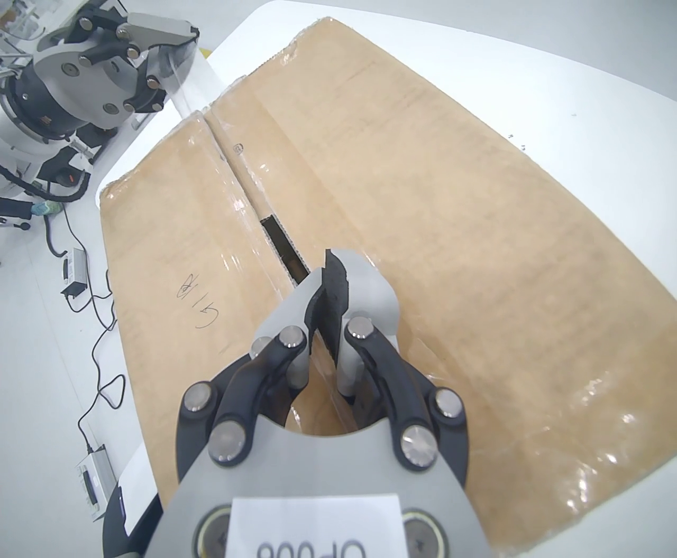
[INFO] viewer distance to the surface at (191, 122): 7.4 inches.
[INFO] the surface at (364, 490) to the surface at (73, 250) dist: 78.1 inches.
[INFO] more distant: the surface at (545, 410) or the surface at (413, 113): The surface at (413, 113).
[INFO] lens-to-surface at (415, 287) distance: 4.3 inches.
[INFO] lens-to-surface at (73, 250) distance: 54.7 inches.
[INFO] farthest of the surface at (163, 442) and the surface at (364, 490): The surface at (163, 442).
